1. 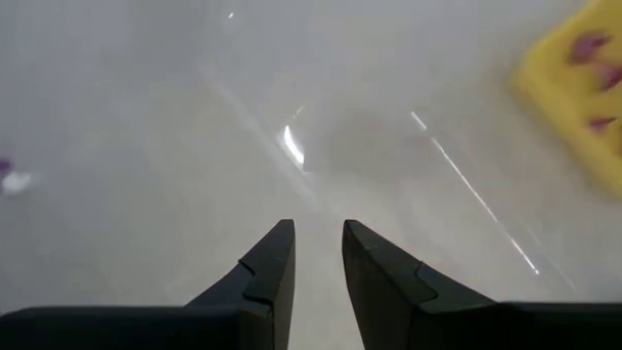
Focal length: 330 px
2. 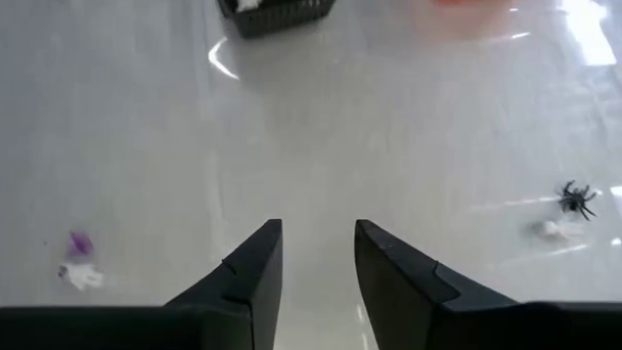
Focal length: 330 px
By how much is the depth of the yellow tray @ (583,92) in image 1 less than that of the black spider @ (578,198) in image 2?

0.066 meters

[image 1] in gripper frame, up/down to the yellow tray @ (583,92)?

up 0.035 meters

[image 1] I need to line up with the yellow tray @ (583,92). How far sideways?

right 0.185 meters

